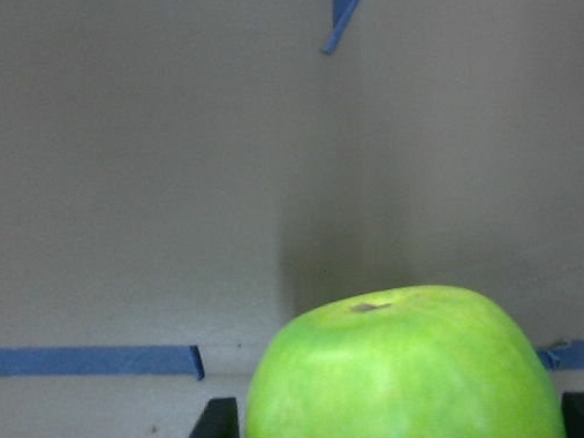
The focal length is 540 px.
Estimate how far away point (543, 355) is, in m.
0.175
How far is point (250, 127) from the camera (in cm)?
17.7
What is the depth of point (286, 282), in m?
0.180
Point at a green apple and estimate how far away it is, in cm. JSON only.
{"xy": [406, 387], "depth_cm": 12.5}
